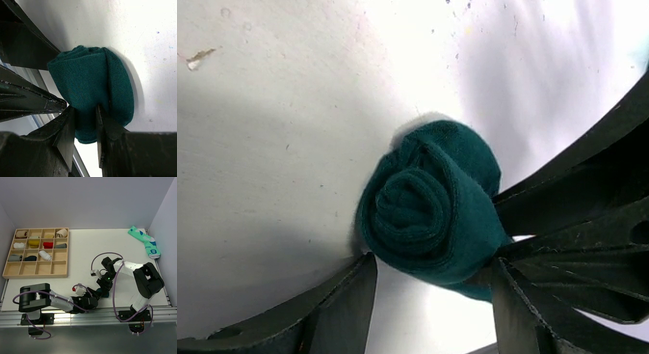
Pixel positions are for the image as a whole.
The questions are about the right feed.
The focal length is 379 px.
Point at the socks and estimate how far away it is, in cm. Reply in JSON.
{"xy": [432, 211], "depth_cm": 12.3}
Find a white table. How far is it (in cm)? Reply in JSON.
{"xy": [254, 129], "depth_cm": 9.7}
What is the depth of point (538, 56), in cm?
22.1
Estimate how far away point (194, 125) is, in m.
0.085
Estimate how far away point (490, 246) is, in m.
0.147
